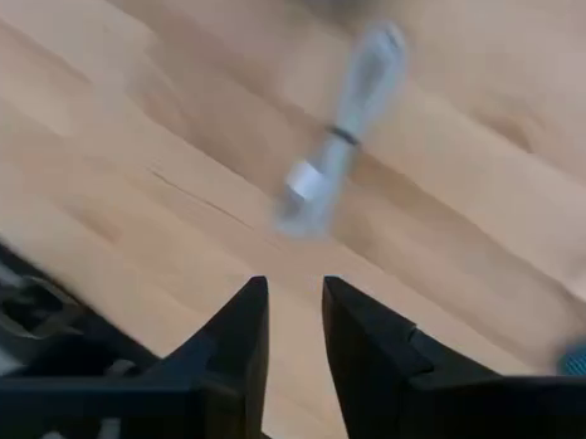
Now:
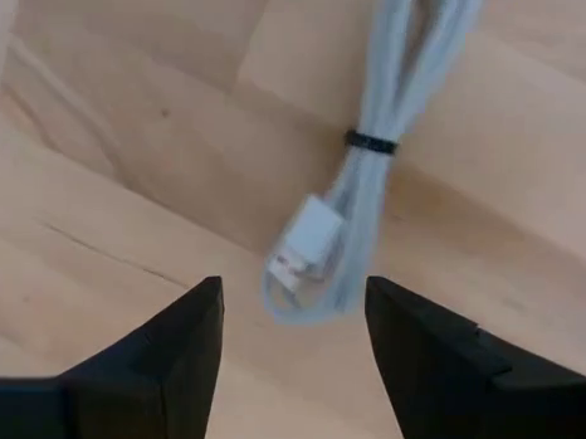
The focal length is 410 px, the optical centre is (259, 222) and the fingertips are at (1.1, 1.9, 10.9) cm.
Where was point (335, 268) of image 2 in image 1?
[317, 204]
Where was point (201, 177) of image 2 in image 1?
[243, 145]
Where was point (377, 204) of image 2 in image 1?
[341, 169]
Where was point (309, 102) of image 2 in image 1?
[311, 109]
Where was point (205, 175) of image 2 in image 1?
[245, 143]
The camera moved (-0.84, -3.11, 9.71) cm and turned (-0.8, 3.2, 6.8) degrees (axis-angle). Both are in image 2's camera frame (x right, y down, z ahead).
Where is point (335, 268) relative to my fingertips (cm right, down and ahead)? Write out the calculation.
In image 1: (317, 204)
Lens distortion: small
Corrected for the turn = (317, 204) rotated by (0.8, -3.2, -6.8) degrees = (291, 193)
Disparity in y = 193 - 268 = -75 px
Pixels from centre = 193 - 222 = -29 px
Depth = (focal length * move down - pixels from centre * move ahead) / disparity = (410 * (-3.11) - (-29) * 9.71) / (-75) = (-1275.1 - (-281.59)) / (-75) = -993.51 / (-75) = 13.2 cm
Right of the camera = (x - centre x) * depth / focal length = (335 - 259) * 13.2 / 410 = 2.4 cm
Down from the camera = (y - centre y) * depth / focal length = (268 - 222) * 13.2 / 410 = 1.5 cm
From the fingertips = (right, down, depth) - fingertips = (2.4, 1.5, 13.2) - (1.1, 1.9, 10.9) = (1.3, -0.4, 2.3) cm
Between the fingers? no
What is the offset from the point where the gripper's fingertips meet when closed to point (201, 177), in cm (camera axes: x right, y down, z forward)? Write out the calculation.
In image 1: (243, 145)
Lens distortion: small
Corrected for the turn = (243, 145) rotated by (0.8, -3.2, -6.8) degrees = (211, 143)
Disparity in y = 143 - 177 = -34 px
Pixels from centre = 143 - 222 = -79 px
Depth = (focal length * move down - pixels from centre * move ahead) / disparity = (410 * (-3.11) - (-79) * 9.71) / (-34) = (-1275.1 - (-767.09)) / (-34) = -508.01 / (-34) = 14.9 cm
Right of the camera = (x - centre x) * depth / focal length = (201 - 259) * 14.9 / 410 = -2.1 cm
Down from the camera = (y - centre y) * depth / focal length = (177 - 222) * 14.9 / 410 = -1.6 cm
From the fingertips = (right, down, depth) - fingertips = (-2.1, -1.6, 14.9) - (1.1, 1.9, 10.9) = (-3.2, -3.5, 4.0) cm
Between the fingers? no
